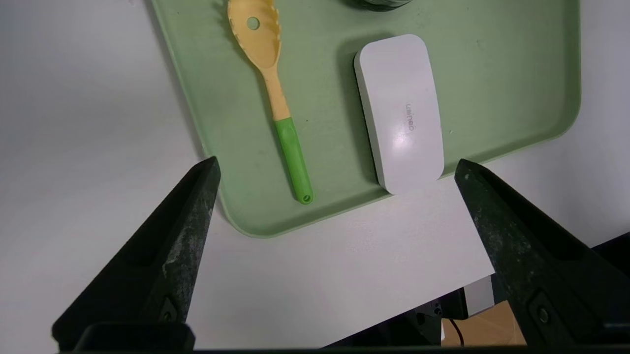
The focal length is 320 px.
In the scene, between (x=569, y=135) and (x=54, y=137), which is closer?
(x=54, y=137)

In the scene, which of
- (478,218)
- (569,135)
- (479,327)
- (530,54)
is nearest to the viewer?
(478,218)

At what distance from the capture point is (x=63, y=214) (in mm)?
238

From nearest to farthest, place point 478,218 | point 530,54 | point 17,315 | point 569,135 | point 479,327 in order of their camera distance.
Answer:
point 478,218
point 17,315
point 530,54
point 569,135
point 479,327

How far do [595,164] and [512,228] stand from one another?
1.310 feet

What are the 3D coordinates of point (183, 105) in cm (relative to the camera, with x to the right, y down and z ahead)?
(-10.2, -5.7, 24.5)

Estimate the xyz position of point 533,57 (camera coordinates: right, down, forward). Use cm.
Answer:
(22.2, -12.3, 31.7)

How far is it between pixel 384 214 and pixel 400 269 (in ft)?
0.216

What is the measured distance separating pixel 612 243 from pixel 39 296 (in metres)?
0.624

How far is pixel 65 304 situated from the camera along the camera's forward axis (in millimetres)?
252

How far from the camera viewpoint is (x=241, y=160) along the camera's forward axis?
262 mm

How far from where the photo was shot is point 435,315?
502mm

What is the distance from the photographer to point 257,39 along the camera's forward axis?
238 mm

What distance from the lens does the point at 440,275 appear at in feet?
1.129

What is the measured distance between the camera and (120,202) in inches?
9.73

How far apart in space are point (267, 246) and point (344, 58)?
0.177 m

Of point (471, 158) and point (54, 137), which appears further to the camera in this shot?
point (471, 158)

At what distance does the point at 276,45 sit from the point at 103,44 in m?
0.123

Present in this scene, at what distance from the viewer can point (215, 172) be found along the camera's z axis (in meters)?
0.117

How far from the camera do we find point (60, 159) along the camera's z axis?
231mm

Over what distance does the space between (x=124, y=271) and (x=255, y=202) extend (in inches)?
7.89

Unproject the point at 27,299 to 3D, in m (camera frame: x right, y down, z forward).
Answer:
(-0.222, 0.093, 0.244)

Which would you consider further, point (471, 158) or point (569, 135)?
point (569, 135)
